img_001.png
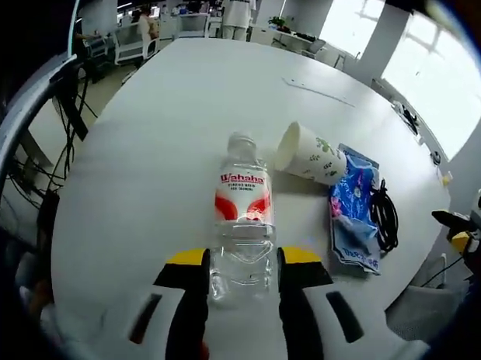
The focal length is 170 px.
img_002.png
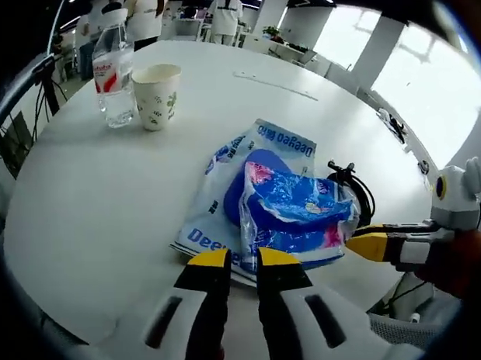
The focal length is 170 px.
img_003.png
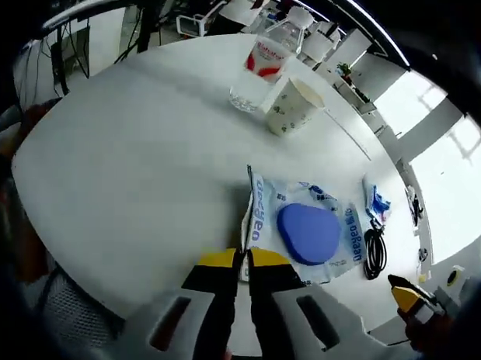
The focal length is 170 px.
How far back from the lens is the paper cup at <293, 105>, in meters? 0.188
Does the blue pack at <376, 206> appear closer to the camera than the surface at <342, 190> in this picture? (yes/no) No
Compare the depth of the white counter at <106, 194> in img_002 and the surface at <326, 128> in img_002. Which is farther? surface at <326, 128> in img_002
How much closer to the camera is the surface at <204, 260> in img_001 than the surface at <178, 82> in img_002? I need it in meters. 0.082
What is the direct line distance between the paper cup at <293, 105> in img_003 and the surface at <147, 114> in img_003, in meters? 0.182
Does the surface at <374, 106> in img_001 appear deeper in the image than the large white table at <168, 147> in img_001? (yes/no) Yes
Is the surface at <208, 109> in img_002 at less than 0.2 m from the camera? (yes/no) No
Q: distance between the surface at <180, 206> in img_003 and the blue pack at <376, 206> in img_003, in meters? 0.435
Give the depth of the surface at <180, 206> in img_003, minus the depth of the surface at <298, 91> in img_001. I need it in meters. -0.238
